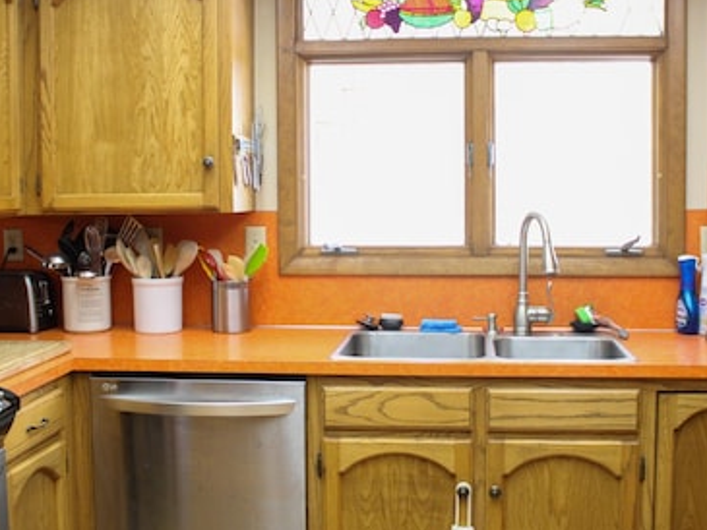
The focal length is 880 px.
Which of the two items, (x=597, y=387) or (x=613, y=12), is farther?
(x=613, y=12)

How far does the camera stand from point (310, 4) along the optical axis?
9.60 ft

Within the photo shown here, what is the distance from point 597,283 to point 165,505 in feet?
4.88

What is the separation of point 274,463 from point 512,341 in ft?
2.70

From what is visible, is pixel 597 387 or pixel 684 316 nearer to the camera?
pixel 597 387

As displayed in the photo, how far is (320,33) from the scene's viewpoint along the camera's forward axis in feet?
9.57

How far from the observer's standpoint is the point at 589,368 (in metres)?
2.26

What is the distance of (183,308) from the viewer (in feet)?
9.76

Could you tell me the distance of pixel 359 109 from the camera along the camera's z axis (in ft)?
9.69

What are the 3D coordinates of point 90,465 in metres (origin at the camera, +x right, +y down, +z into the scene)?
(-0.72, 0.54, 2.43)

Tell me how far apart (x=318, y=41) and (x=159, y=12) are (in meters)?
0.54

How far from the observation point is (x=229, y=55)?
8.54 feet

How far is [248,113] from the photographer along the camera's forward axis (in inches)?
112

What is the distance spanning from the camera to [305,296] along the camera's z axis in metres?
2.94

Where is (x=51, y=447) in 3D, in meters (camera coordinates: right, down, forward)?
(-0.78, 0.47, 2.30)

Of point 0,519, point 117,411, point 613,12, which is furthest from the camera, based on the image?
point 613,12

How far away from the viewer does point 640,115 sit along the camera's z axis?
2.85m

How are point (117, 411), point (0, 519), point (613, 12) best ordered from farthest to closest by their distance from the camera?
point (613, 12)
point (117, 411)
point (0, 519)

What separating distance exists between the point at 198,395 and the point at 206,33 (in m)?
1.06

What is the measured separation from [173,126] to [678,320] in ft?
5.44

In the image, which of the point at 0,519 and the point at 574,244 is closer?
the point at 0,519

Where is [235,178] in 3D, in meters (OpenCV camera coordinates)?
(-0.36, -0.26, 2.67)

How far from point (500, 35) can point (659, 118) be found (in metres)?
0.58
